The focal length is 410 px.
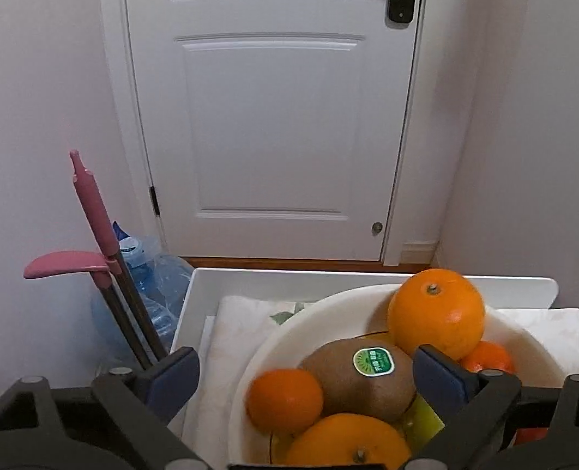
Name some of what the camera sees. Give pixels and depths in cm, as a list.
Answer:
- large orange [436,314]: 20.1 cm
- kiwi [359,388]: 19.1 cm
- bowl [258,358]: 21.1 cm
- small orange [285,400]: 17.5 cm

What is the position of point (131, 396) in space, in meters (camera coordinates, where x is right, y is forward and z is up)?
(-0.037, 0.084, -0.037)

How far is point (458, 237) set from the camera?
1.159m

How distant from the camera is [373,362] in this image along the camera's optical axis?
0.198 metres

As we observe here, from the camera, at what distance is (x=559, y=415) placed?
67 millimetres

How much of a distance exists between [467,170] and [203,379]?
105.0 centimetres

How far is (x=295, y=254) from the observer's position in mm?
1402

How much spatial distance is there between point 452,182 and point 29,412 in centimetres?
126.6

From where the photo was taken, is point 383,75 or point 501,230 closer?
point 501,230

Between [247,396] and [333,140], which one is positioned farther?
[333,140]

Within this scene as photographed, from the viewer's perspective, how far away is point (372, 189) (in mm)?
1220

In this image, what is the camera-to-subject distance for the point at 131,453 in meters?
0.065

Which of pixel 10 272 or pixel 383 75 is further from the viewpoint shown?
pixel 383 75

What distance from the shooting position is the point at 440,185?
1201mm

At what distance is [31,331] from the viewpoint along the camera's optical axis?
0.681 metres

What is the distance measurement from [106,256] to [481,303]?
344 mm

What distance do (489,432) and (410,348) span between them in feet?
0.472

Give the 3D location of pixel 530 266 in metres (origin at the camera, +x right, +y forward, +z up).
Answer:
(0.498, 0.736, -0.058)
